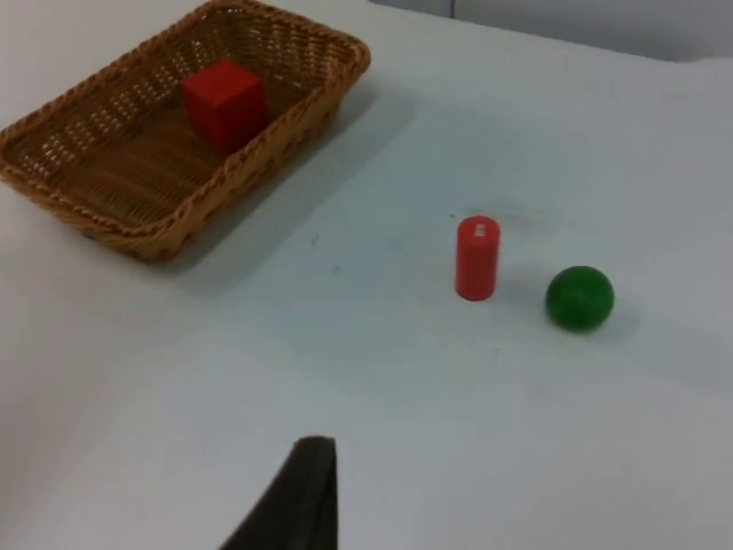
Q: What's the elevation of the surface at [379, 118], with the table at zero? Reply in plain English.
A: Measured up from the table, the surface at [379, 118] is at 0.0 centimeters.
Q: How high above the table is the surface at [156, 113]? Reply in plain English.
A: Measured up from the table, the surface at [156, 113] is at 1.8 centimeters.
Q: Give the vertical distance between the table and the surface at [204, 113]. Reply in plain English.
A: The surface at [204, 113] is 5.1 centimeters above the table.
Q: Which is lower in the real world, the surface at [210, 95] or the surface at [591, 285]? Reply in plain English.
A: The one that's lower is the surface at [591, 285].
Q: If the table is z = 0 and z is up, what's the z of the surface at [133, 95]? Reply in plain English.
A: The surface at [133, 95] is 4.1 centimeters above the table.
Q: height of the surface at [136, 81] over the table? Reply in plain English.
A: The surface at [136, 81] is 5.0 centimeters above the table.
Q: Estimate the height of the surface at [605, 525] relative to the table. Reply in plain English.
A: Relative to the table, the height of the surface at [605, 525] is 0.0 centimeters.
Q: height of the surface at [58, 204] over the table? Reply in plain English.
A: Measured up from the table, the surface at [58, 204] is at 6.2 centimeters.
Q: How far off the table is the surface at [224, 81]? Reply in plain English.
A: Measured up from the table, the surface at [224, 81] is at 6.9 centimeters.
